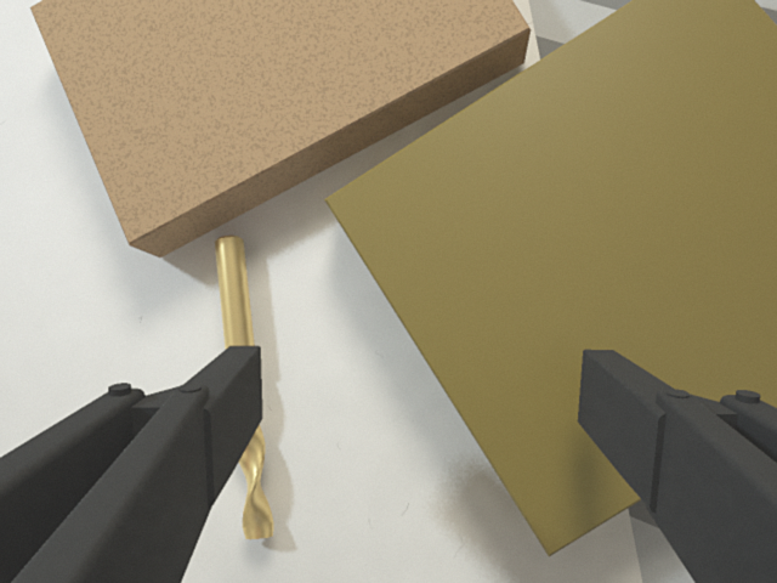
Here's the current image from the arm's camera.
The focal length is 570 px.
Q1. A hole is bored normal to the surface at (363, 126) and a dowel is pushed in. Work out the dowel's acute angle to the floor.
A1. About 1 deg.

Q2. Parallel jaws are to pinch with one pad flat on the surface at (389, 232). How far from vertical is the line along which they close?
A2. About 0 deg.

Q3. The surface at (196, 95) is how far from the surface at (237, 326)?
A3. About 89 mm.

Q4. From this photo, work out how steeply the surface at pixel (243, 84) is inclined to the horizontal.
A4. About 0 deg.

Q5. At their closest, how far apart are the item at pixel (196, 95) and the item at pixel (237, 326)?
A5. About 7 mm.

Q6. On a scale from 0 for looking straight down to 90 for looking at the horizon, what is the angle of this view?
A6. About 11 deg.

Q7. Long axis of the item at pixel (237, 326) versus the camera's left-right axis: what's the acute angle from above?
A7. About 82 deg.

